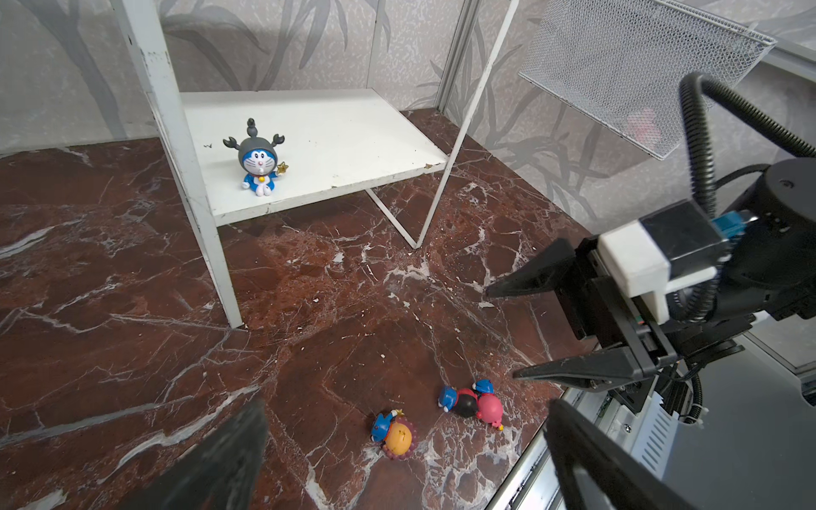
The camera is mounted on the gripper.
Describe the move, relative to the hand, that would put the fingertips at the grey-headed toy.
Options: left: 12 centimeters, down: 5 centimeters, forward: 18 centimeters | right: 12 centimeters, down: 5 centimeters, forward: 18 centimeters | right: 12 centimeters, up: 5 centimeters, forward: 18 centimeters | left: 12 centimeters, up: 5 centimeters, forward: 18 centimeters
left: 12 centimeters, up: 5 centimeters, forward: 18 centimeters
